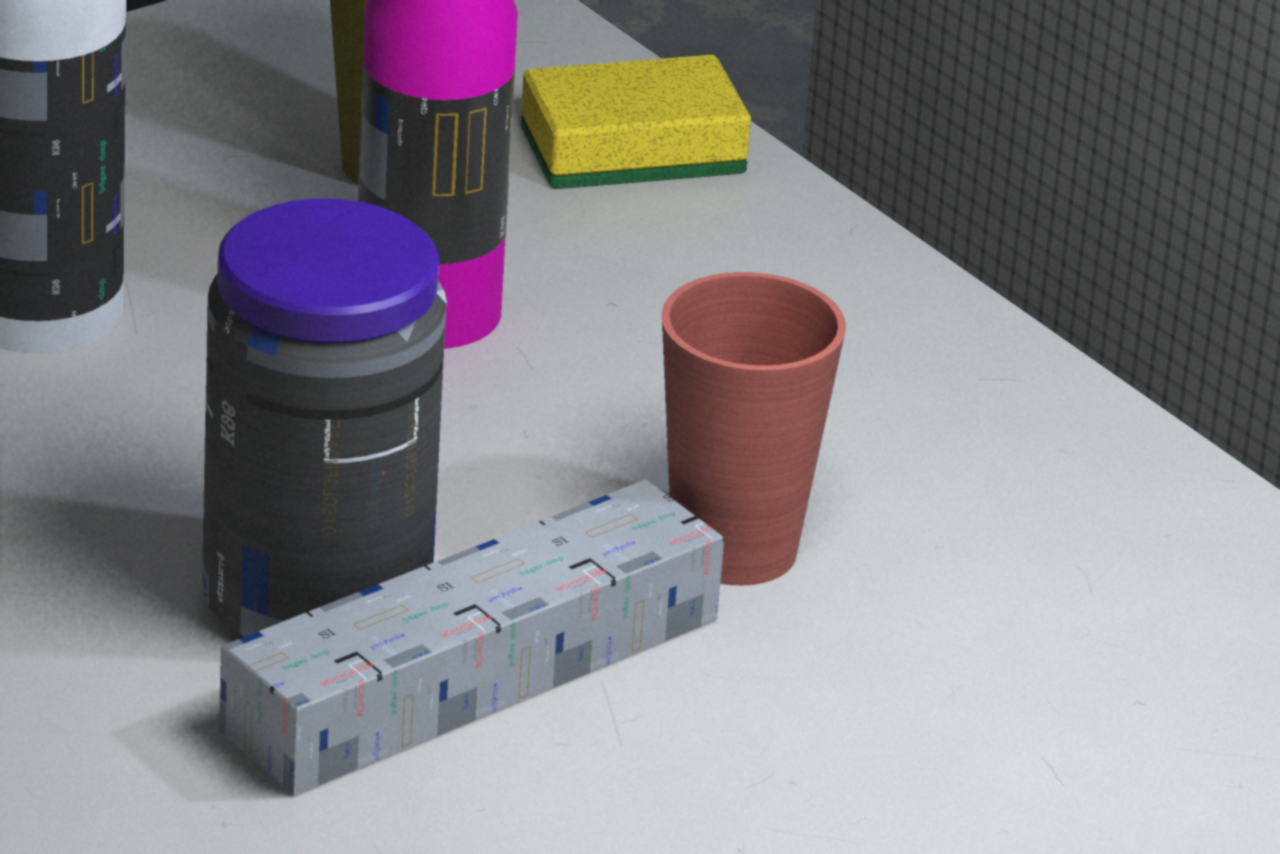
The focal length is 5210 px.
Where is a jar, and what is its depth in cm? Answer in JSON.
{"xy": [319, 408], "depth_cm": 184.3}
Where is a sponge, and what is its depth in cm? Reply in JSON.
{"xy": [634, 121], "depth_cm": 219.7}
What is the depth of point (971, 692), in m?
1.92
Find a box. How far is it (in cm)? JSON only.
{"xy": [468, 635], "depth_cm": 185.9}
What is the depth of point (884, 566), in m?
1.98
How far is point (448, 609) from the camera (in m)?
1.87
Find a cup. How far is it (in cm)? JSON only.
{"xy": [748, 410], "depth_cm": 191.1}
